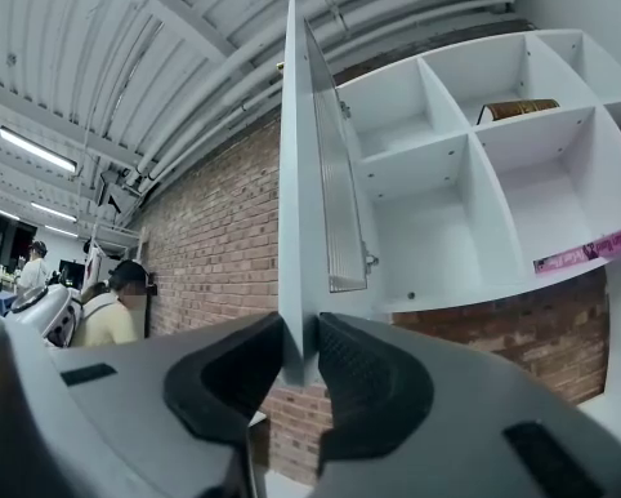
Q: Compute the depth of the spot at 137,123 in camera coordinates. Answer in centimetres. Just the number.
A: 137.3
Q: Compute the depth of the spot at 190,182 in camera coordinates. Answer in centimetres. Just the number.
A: 161.9
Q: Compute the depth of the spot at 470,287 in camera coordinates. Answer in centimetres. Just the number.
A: 44.4
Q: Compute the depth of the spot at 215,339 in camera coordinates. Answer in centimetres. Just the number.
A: 7.1
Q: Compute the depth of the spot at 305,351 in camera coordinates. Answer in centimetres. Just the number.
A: 10.6
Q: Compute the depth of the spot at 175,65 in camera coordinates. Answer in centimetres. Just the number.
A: 92.4
